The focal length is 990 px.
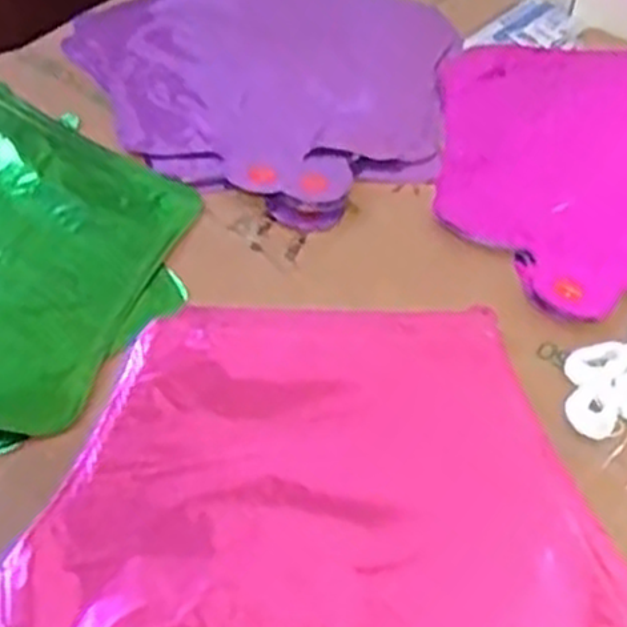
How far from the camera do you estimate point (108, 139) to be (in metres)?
0.579

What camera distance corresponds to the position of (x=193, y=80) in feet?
2.022

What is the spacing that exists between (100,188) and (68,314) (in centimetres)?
9.4

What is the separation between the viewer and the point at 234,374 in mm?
448

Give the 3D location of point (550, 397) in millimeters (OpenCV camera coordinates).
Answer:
(109, 39, 451)

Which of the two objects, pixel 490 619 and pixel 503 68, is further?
pixel 503 68

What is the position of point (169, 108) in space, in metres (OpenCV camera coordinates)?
(-0.086, -0.122, 0.593)

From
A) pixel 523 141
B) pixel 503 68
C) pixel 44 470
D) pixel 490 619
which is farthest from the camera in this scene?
pixel 503 68

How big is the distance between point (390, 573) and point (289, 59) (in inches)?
14.07

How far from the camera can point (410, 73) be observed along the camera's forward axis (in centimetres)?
62.5

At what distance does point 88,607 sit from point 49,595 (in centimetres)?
1.6

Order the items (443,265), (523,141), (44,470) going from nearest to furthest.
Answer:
(44,470) → (443,265) → (523,141)

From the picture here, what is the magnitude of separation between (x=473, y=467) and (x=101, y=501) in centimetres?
15.7

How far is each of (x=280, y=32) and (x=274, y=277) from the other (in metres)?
0.220

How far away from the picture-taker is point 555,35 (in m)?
0.686

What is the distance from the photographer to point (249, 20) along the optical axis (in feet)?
2.141

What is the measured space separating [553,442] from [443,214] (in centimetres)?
15.6

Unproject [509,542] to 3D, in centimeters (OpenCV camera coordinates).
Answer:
(7.9, 9.3, 39.6)

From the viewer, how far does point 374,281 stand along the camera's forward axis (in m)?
0.502

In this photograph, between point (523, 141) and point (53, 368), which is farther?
point (523, 141)

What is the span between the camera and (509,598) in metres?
0.380

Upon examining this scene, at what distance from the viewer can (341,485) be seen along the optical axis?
415mm

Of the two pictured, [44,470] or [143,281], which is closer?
[44,470]
